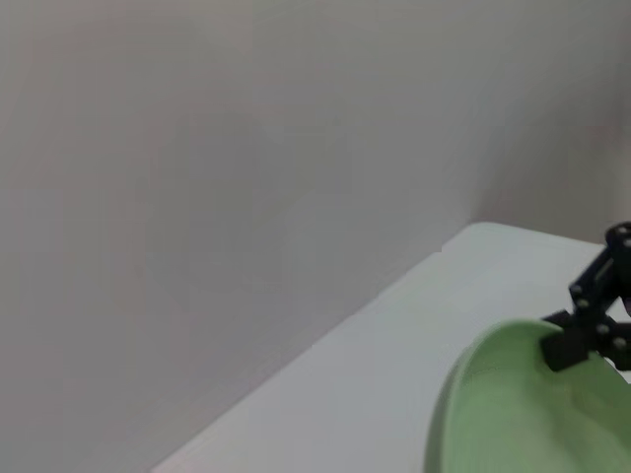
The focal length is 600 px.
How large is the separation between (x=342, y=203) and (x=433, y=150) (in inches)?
6.72

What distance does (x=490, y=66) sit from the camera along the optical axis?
0.79 m

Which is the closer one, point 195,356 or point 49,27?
point 49,27

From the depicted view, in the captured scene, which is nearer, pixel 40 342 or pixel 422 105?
pixel 40 342

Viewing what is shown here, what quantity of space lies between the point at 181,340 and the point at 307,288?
158 mm

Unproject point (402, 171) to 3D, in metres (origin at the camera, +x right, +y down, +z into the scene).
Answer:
(0.111, -0.080, 0.711)

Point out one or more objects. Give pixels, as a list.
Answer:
- plate (513, 415)

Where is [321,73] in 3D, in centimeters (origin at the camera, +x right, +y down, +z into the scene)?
(1.2, -15.8, 57.4)

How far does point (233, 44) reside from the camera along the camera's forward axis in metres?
0.49

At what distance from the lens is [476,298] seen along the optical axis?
0.71m

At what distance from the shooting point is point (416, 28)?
0.66 m

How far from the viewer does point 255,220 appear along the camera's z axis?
0.56 metres

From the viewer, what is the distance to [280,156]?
562mm

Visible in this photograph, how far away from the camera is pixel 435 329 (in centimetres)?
67.1

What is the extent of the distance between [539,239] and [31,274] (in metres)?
0.65

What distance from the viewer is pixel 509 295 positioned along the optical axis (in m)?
0.71

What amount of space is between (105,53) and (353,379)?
15.13 inches

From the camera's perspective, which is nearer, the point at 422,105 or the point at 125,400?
the point at 125,400
